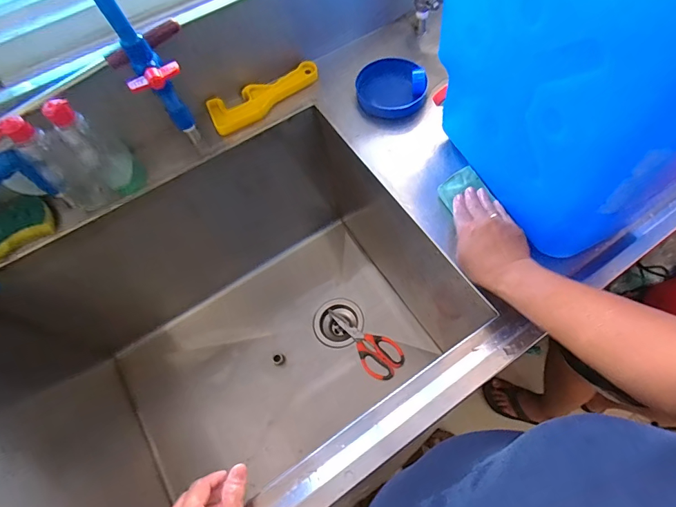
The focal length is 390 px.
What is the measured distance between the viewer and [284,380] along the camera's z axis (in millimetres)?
877

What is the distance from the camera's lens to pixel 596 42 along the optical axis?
10.93 inches

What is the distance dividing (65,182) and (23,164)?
0.046 meters

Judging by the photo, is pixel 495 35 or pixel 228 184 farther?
pixel 228 184

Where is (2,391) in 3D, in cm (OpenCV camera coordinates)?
(-45.2, 18.9, 58.3)

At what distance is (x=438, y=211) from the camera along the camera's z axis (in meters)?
0.560

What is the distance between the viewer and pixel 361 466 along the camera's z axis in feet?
1.386

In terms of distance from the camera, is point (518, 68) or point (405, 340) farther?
point (405, 340)

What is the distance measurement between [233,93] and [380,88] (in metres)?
0.250

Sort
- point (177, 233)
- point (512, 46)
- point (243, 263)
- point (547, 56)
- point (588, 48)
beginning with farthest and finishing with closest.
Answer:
point (243, 263)
point (177, 233)
point (512, 46)
point (547, 56)
point (588, 48)

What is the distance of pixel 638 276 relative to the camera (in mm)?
1046

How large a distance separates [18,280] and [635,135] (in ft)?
3.084

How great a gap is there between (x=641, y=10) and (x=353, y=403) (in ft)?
2.529

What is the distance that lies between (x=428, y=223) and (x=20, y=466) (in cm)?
60.6

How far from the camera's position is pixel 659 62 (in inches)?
9.78

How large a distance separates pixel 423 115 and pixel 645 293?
0.467 meters

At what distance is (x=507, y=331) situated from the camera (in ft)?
1.548

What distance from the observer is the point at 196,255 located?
1151mm

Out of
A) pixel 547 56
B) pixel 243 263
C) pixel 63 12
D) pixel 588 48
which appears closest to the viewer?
pixel 588 48

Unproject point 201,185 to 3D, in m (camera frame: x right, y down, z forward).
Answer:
(-0.365, -0.185, 1.114)

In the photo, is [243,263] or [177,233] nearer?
[177,233]

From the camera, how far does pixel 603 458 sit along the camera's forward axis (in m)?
0.184

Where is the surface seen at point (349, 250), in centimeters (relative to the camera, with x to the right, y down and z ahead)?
(3.1, -0.7, 97.0)
